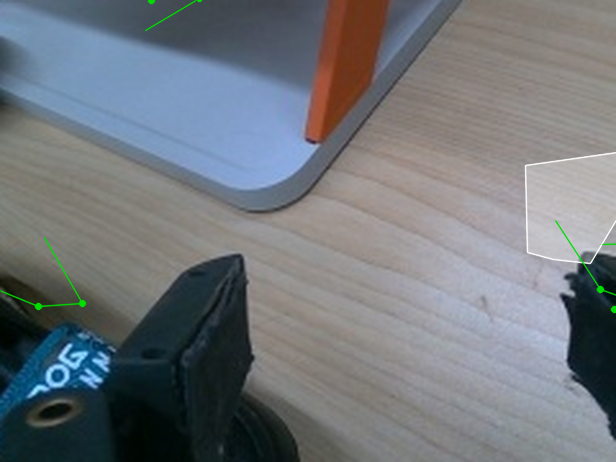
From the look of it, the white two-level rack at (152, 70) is 26cm from the camera.
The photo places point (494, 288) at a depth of 17cm.
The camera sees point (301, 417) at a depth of 17cm.
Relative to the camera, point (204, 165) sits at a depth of 22cm.
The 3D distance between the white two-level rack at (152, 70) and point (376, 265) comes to 14cm.
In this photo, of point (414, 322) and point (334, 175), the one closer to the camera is point (414, 322).
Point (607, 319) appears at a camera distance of 8cm.
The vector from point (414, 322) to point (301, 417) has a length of 5cm.
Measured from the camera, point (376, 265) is 19cm away.
